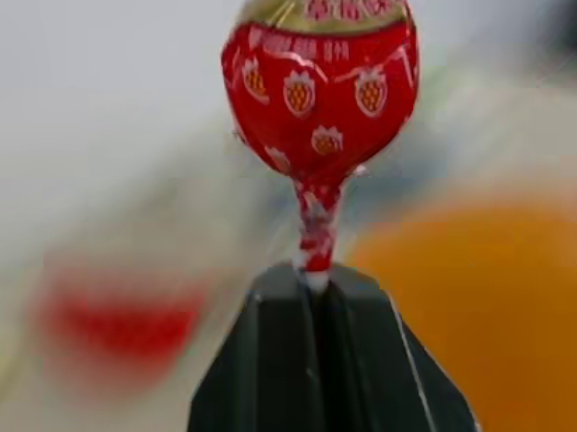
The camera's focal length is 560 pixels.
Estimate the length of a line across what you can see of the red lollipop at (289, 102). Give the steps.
Real size ≈ 2.7 cm
Endpoints: (223, 69), (380, 149)
Apparent size = √((380 − 223)² + (149 − 69)²) = 176 px
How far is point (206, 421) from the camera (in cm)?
6.3
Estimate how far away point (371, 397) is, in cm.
6.2
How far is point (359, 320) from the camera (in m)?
0.07
